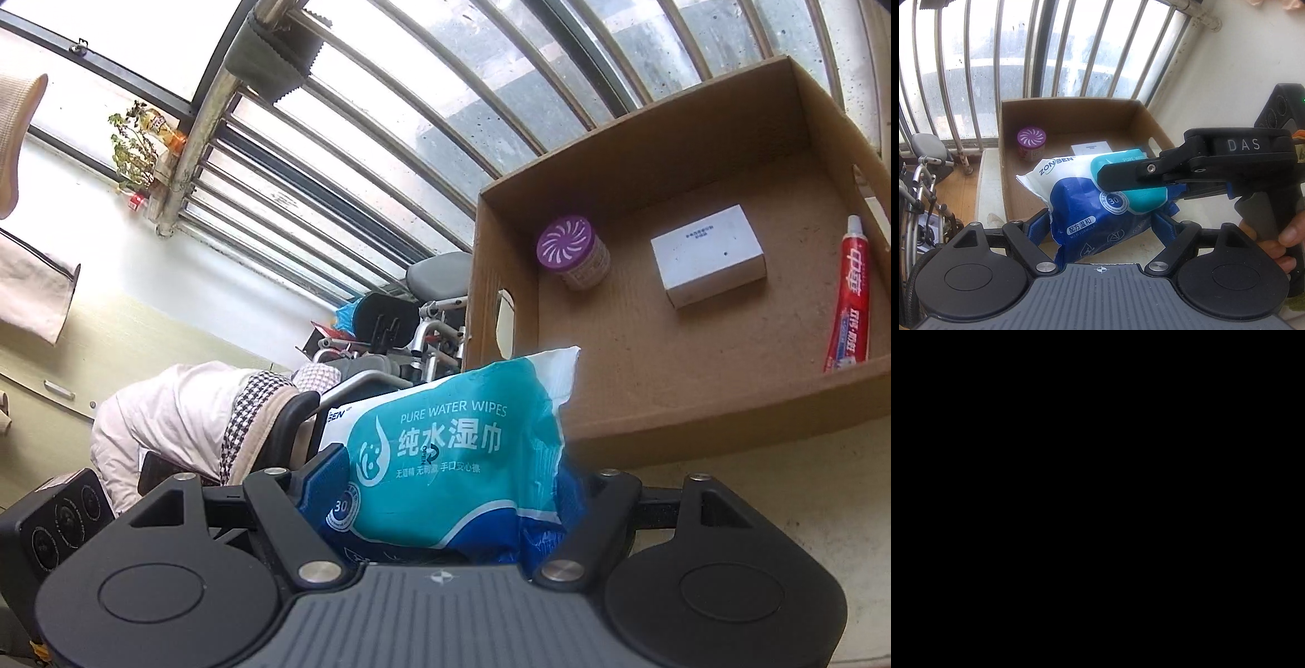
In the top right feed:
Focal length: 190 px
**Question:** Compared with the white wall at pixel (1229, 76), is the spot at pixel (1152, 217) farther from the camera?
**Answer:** No.

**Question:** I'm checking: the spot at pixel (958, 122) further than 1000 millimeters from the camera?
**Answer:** No.

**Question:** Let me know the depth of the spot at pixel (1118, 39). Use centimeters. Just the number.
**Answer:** 57.2

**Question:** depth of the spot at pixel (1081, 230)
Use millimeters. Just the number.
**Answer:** 114

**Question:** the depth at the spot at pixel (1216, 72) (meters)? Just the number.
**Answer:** 0.564

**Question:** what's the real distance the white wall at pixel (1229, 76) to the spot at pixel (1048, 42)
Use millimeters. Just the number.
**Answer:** 668

